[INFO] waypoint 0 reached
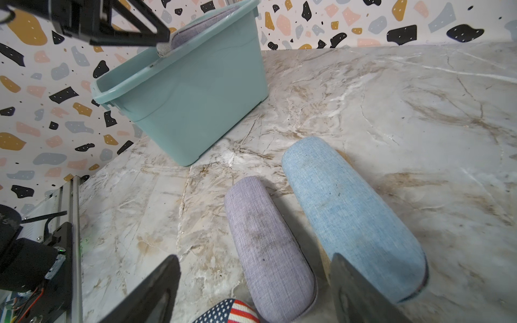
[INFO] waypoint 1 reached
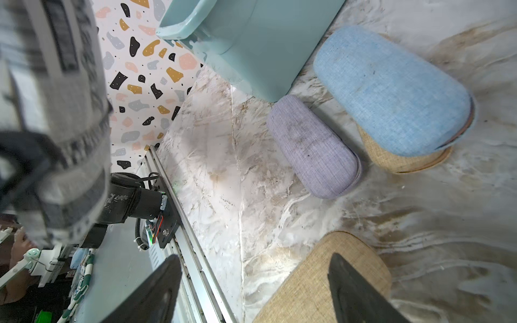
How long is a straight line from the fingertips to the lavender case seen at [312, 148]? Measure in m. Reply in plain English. Something like 0.140 metres.
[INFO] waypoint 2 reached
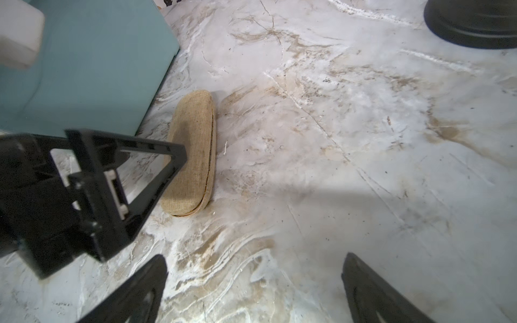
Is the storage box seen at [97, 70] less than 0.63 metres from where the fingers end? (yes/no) yes
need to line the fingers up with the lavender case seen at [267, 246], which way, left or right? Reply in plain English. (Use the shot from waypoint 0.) From what I can see, right.
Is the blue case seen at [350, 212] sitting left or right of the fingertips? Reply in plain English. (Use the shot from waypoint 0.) I'm going with right.
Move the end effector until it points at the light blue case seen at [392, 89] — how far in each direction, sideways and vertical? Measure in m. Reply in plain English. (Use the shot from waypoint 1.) 0.107 metres right and 0.071 metres up should do it.
